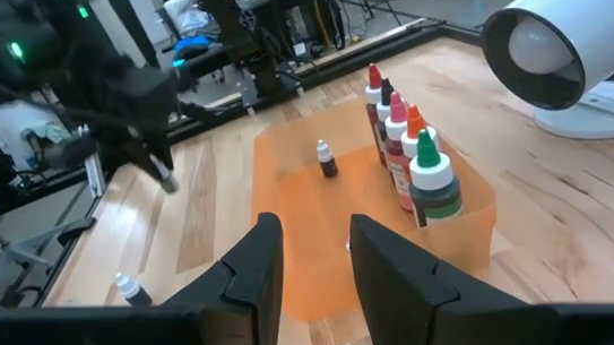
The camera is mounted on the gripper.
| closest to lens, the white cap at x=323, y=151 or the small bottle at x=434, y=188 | the small bottle |
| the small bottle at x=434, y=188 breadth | 0.027 m |
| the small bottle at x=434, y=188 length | 0.065 m |
